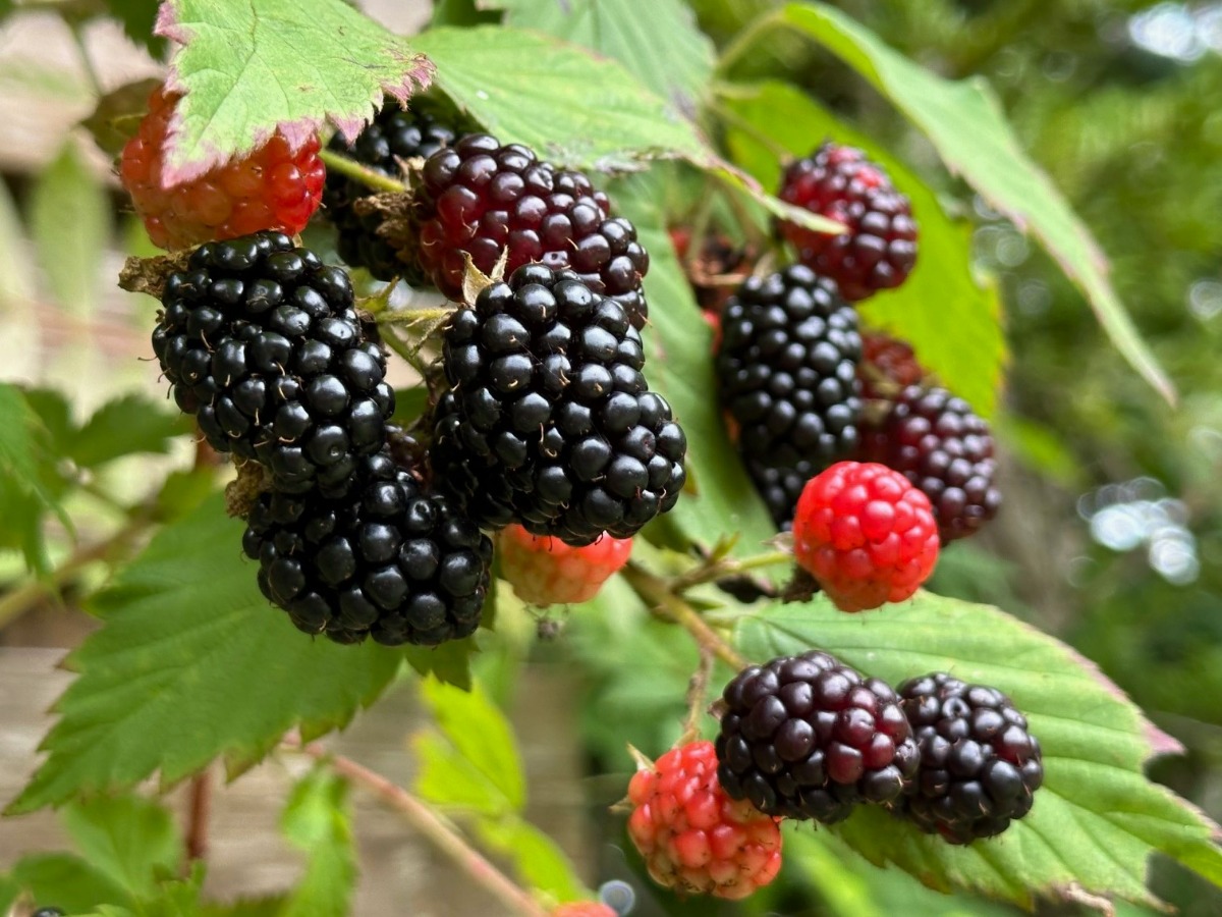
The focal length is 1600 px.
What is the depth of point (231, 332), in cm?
13.0
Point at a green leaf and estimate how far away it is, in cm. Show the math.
Position in the image: (191, 670)
Opposite edges: (8, 809), (386, 648)
Size in pixels = sqrt((386 - 8)^2 + (809 - 648)^2) = 411 px
Physical size: about 4.6 cm
Distance from the camera = focal length * physical size / size in pixels = 1600 * 4.6 / 411 = 17.9 cm
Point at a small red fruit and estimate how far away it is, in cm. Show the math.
Position in the image: (221, 187)
Opposite edges: (118, 172), (322, 197)
Size in pixels = sqrt((322 - 118)^2 + (197 - 172)^2) = 206 px
Physical size: about 1.8 cm
Distance from the camera = focal length * physical size / size in pixels = 1600 * 1.8 / 206 = 14.0 cm
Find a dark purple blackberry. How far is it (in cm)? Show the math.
Position in the image: (552, 414)
Opposite edges: (489, 286), (616, 536)
Size in pixels = sqrt((616 - 489)^2 + (536 - 286)^2) = 280 px
Physical size: about 2.3 cm
Distance from the camera = focal length * physical size / size in pixels = 1600 * 2.3 / 280 = 13.1 cm
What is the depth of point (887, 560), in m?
0.161
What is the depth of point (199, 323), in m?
0.130
